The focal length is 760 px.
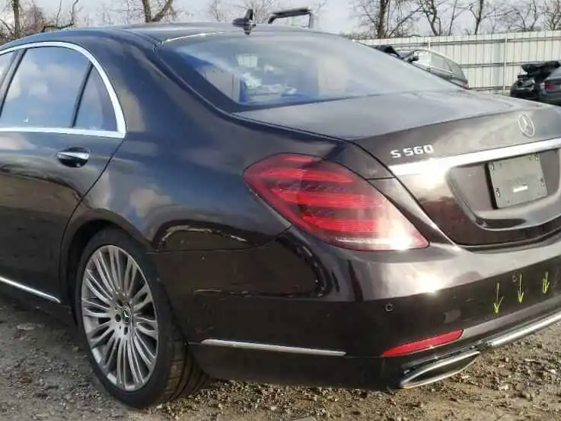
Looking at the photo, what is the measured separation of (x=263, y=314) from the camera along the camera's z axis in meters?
2.59

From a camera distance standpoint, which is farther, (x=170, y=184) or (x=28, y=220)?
(x=28, y=220)

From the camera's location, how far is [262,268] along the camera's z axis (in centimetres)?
254

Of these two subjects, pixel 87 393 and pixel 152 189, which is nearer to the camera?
pixel 152 189

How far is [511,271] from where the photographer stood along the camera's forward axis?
8.70 feet

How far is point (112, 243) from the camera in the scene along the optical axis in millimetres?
3068

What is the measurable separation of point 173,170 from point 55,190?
0.78m

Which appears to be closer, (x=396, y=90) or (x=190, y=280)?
(x=190, y=280)

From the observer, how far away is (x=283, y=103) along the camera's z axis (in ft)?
9.78

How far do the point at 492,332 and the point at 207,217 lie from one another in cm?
104

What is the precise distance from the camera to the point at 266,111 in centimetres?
282

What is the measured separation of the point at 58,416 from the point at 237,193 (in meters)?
1.33

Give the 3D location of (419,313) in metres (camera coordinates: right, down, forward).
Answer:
(0.44, 0.32, 2.44)

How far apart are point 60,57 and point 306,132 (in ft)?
5.41

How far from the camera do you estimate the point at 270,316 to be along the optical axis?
258 centimetres

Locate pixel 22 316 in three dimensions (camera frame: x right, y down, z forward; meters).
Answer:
(-1.54, 0.63, 4.42)

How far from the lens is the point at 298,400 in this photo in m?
3.25

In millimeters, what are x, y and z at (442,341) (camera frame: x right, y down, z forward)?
(524, 426, 2523)

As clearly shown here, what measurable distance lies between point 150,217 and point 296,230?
66cm

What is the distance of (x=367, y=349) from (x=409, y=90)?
4.37ft

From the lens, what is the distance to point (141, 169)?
2.92 metres
